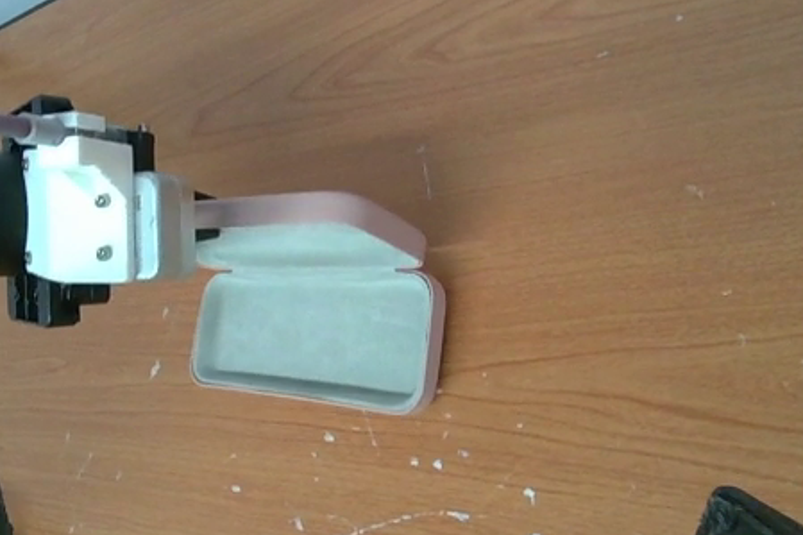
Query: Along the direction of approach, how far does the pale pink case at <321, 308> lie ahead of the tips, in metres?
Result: About 0.259 metres.
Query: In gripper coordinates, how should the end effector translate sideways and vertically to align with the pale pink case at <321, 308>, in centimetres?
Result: 1.7 centimetres to the left and 12.4 centimetres down.
